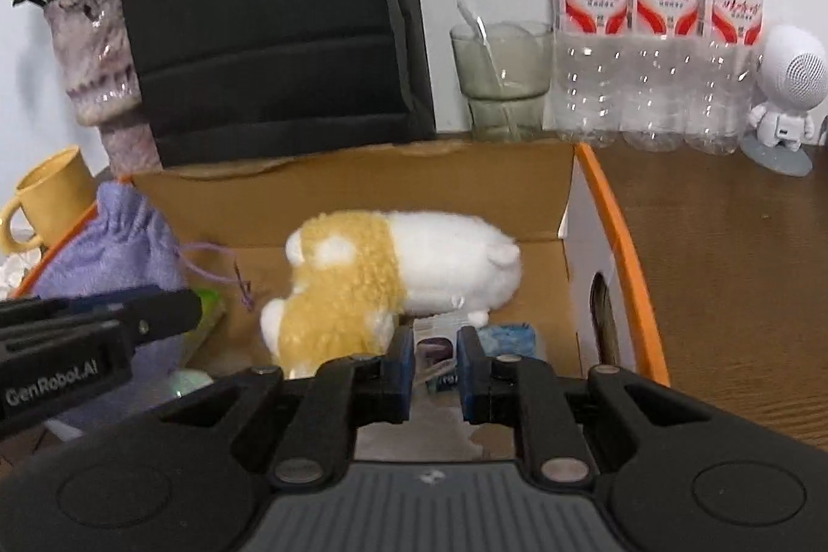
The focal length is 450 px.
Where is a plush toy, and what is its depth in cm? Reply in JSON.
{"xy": [397, 273], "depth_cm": 21.5}
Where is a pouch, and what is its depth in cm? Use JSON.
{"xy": [111, 242], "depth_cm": 19.2}
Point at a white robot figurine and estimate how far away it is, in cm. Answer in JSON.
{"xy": [789, 96], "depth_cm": 29.8}
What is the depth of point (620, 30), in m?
0.32
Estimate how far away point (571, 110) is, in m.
0.38
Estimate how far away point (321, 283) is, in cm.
19.8
